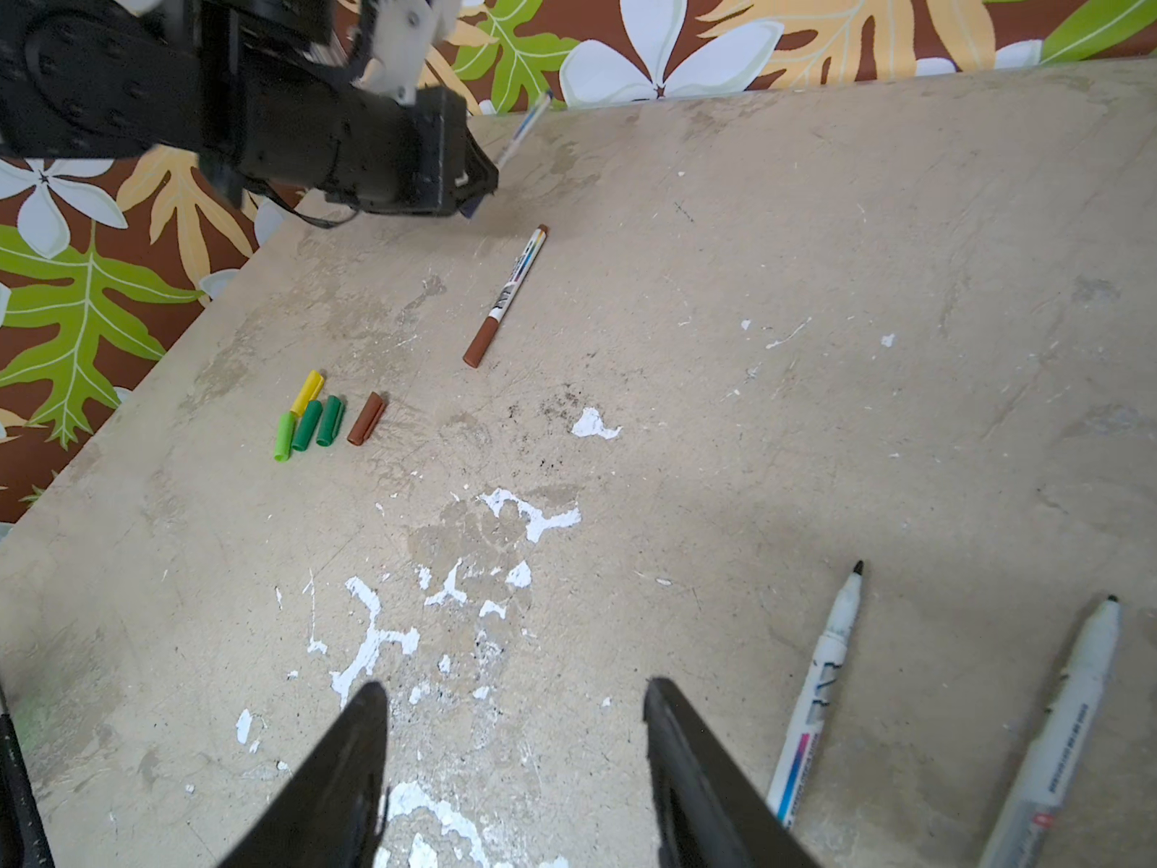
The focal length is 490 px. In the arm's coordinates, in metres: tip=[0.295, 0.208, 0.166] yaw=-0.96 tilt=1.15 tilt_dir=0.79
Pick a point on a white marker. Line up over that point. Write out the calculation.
White marker: pixel (1030, 811)
Going straight down, the gripper lands at: (642, 770)
Error right in the picture: about 0.123 m
Error up in the picture: about -0.016 m
Picture right, in the arm's axes = (cos(yaw), sin(yaw)) = (cos(-0.96), sin(-0.96)) = (0.574, -0.819)
Picture up, in the arm's axes = (-sin(yaw), cos(yaw)) = (0.819, 0.574)
Move = error right * picture right + error up * picture up = 0.123 * (0.574, -0.819) + (-0.016) * (0.819, 0.574) = (0.057, -0.110) m
New position = tip + move = (0.295, 0.208) + (0.057, -0.110) = (0.352, 0.098) m
Length of the move = sqrt(0.057^2 + (-0.110)^2) = 0.124 m
Lined up before the move (within 0.02 m)? 0.124 >= 0.02, so no
